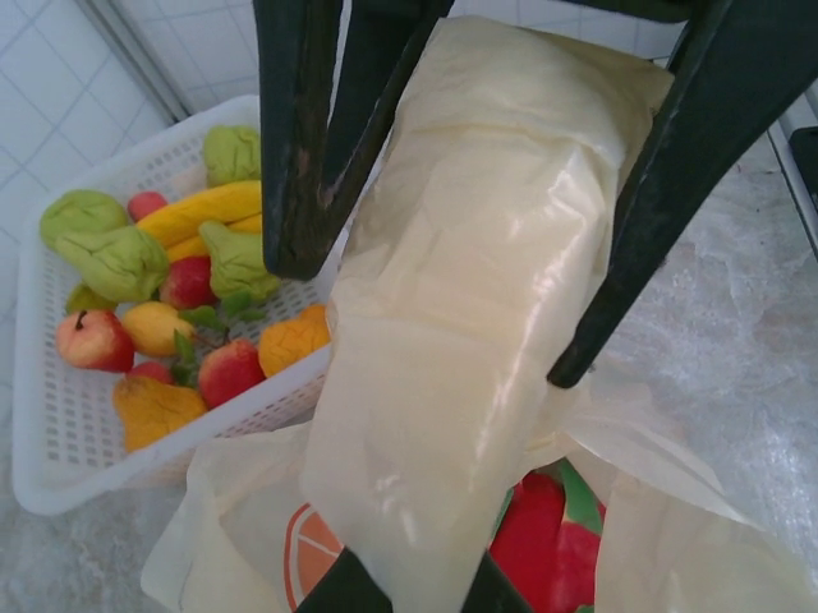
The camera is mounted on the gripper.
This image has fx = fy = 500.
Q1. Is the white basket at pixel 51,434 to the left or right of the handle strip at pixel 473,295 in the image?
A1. left

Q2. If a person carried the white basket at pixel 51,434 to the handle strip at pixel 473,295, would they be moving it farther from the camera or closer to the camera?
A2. closer

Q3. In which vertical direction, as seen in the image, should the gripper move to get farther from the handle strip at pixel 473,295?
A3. down

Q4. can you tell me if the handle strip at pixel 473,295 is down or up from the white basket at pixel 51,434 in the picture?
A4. up

